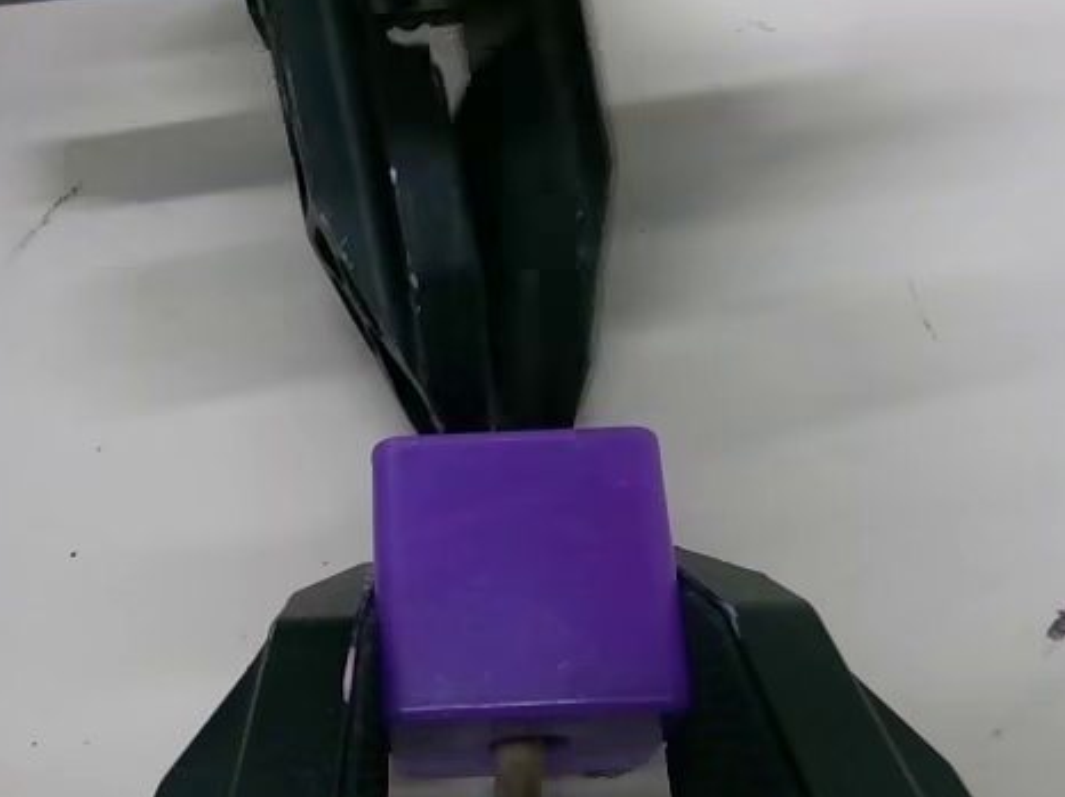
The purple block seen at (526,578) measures 0.03m across.
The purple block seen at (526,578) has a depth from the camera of 0.08m.
